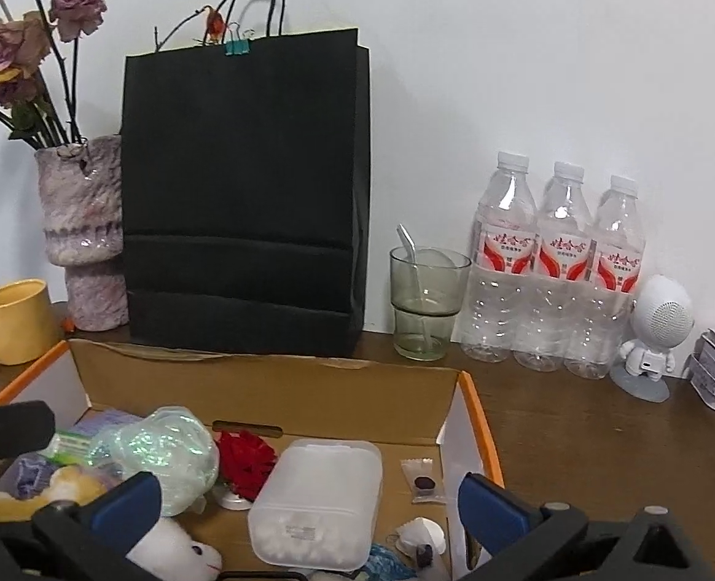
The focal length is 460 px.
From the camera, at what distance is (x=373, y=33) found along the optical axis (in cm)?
44.9

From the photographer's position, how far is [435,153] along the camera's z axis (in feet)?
1.593

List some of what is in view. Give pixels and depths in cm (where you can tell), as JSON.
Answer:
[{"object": "red flower", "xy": [246, 464], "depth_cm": 25.3}, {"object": "translucent plastic case", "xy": [320, 503], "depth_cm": 21.7}, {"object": "white plush", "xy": [172, 546], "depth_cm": 18.6}, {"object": "crinkly iridescent bag", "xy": [163, 457], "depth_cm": 21.2}, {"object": "glass", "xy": [427, 304]}]

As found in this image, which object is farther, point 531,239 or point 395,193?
point 395,193

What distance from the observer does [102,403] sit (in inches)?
13.83

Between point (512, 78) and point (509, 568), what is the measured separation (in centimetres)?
49.0

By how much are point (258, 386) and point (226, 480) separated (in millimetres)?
91

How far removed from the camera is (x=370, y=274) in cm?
53.7

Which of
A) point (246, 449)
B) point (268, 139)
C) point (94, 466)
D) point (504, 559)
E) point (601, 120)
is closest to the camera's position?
point (504, 559)

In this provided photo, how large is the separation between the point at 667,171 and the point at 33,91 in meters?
0.691

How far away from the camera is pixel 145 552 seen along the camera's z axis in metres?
0.177

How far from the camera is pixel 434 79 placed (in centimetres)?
45.7

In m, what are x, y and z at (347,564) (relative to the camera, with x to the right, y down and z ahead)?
(-0.003, 0.137, 0.201)

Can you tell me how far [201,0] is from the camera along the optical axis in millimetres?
458

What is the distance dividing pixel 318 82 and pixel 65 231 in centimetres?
32.9

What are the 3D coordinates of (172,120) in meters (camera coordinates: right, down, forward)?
(-0.177, -0.177, 0.409)

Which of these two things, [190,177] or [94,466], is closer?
[94,466]

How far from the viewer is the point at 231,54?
387mm
